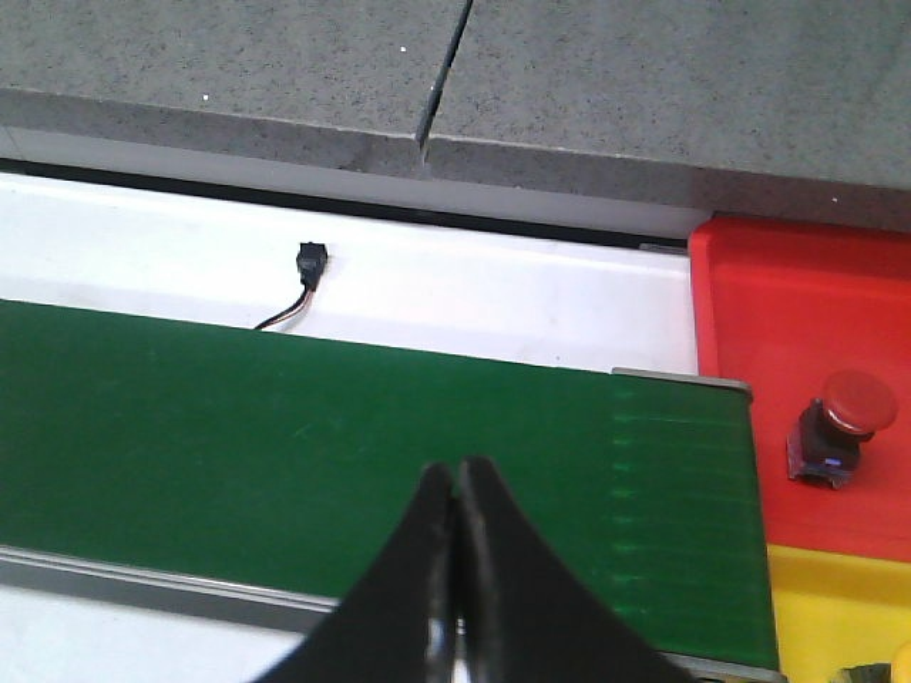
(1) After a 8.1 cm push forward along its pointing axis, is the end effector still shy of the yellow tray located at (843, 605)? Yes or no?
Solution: Yes.
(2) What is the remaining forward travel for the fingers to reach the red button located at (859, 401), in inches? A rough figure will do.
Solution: 9 in.
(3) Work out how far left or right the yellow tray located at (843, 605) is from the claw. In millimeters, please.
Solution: 207 mm right.
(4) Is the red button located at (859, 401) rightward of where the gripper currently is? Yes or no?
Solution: Yes.
